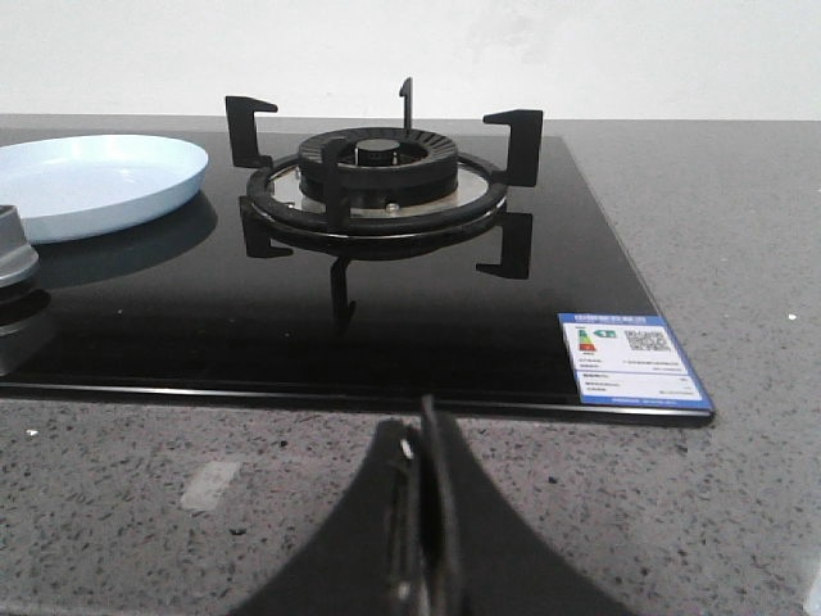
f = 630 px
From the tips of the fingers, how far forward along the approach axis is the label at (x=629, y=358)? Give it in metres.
0.134 m
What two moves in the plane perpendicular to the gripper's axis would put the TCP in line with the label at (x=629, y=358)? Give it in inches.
right 3.4 in, down 1.7 in
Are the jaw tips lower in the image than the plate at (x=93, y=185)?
yes
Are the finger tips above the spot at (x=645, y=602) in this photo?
yes
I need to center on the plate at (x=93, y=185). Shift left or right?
left
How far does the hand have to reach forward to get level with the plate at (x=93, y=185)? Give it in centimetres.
34.1 cm
